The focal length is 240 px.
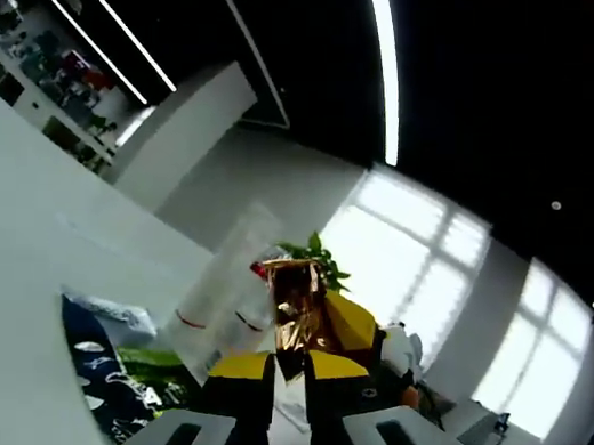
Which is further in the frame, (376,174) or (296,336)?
(376,174)

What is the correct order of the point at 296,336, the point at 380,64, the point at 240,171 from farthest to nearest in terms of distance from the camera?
the point at 240,171
the point at 380,64
the point at 296,336

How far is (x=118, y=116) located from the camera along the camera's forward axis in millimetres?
3510

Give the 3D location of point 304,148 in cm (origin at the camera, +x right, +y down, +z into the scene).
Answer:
(10.7, -99.8, 317.7)

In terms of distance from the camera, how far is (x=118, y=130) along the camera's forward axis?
3649 millimetres

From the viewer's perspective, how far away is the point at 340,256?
246.2 cm

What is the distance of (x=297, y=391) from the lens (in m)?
0.308

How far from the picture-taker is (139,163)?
2156 millimetres

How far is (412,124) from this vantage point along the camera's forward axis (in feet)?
7.100

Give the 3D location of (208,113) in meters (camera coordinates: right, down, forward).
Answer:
(-1.035, -1.327, 2.556)

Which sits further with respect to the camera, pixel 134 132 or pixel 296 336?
pixel 134 132

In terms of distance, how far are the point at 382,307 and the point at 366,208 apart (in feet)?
3.585

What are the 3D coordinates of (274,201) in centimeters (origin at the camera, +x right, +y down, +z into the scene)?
(-26.5, -25.3, 288.8)

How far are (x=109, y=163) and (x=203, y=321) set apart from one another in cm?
231.0

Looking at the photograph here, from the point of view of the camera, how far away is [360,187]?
9.073ft

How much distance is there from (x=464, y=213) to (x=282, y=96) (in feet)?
8.643

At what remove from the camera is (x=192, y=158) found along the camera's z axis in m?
2.690

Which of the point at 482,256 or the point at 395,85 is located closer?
the point at 395,85

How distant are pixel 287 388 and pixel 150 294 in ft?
0.799

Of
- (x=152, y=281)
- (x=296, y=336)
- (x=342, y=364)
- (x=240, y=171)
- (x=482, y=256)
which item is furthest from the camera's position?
(x=240, y=171)

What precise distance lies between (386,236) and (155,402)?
2.562 m

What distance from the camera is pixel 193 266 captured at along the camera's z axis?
0.631m

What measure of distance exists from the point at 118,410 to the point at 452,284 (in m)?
2.666
